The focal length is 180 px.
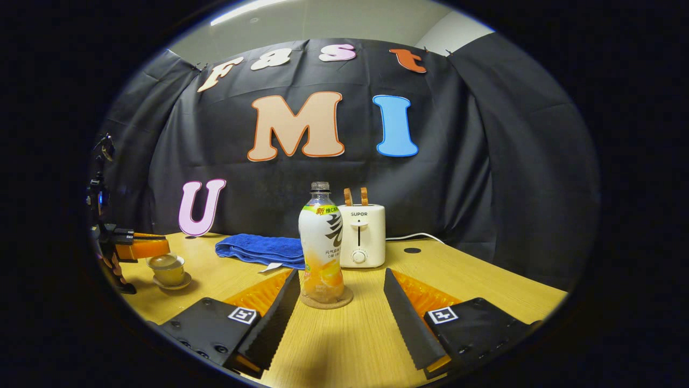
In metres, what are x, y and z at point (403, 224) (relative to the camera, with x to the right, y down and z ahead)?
(0.211, 0.108, 0.583)

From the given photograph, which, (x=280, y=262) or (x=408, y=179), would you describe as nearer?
(x=280, y=262)

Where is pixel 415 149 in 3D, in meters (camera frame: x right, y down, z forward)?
(0.267, -0.207, 0.591)

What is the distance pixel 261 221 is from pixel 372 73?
0.90 metres

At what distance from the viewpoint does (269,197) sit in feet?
1.99

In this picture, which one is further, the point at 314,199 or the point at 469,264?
the point at 469,264

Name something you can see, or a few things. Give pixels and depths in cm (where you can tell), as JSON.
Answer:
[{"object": "white-and-orange label", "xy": [322, 249], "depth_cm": 20.5}, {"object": "wooden tabletop", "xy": [344, 345]}, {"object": "cream teacup", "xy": [168, 274]}, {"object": "round cork coaster", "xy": [327, 300], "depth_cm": 21.5}, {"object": "white toaster", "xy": [360, 235], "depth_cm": 37.4}]

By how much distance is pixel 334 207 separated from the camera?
223 millimetres

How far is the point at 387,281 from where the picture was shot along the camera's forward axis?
0.13 meters

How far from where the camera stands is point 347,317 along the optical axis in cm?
19.2

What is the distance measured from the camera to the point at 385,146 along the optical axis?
1.964 feet

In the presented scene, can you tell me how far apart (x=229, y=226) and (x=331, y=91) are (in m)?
0.78

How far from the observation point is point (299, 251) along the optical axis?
1.391ft

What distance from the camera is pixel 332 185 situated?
1.992ft

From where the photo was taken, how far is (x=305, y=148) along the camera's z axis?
23.58 inches

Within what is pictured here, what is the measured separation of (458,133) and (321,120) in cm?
56.0

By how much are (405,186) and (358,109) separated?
1.267ft

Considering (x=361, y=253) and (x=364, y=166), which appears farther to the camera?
(x=364, y=166)
